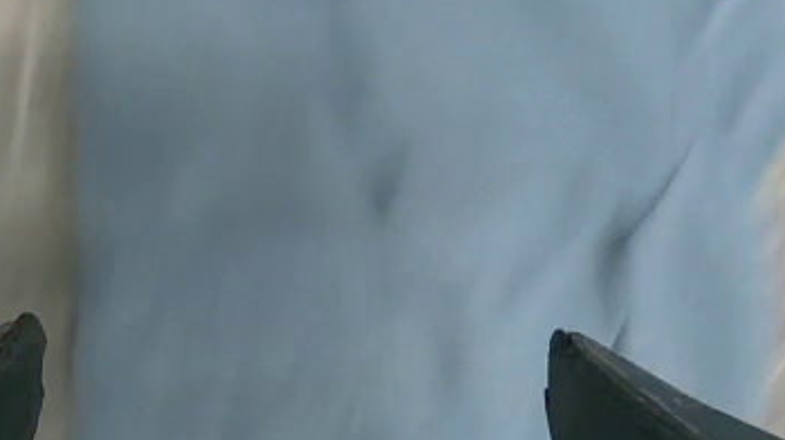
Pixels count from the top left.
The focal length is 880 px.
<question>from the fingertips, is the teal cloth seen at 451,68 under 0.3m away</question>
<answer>yes</answer>
